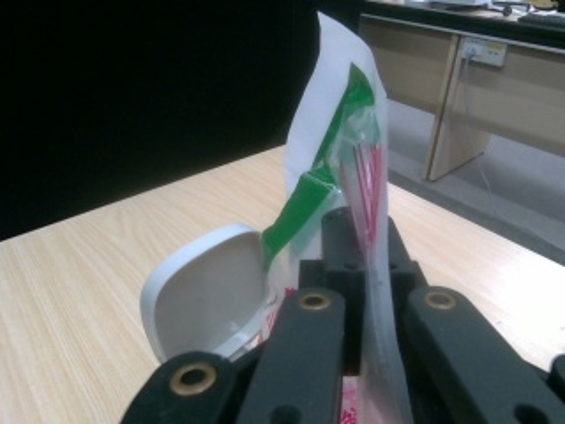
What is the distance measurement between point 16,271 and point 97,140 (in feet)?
1.204

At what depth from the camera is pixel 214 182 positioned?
58.7cm

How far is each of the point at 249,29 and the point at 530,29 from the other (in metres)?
1.035

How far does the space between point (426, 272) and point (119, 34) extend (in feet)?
2.191

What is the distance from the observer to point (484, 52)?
145.6 centimetres

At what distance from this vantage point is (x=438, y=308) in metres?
0.066

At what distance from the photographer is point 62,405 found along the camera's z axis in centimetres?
31.1

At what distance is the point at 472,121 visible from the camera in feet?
5.403

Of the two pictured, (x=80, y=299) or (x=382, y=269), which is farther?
(x=80, y=299)

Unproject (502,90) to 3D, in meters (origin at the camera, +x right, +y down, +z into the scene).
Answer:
(0.899, -0.495, 1.488)

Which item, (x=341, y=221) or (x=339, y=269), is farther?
(x=341, y=221)

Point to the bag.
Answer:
[332, 151]

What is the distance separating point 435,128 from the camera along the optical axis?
1.751m

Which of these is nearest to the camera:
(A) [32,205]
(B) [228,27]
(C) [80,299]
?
(C) [80,299]

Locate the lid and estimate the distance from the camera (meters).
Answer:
[200,306], 0.195 meters

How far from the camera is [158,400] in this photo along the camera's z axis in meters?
0.053

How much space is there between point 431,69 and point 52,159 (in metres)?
1.549

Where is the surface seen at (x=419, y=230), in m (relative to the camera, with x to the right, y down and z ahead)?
(0.178, 0.024, 0.485)

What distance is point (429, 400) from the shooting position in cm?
6.4
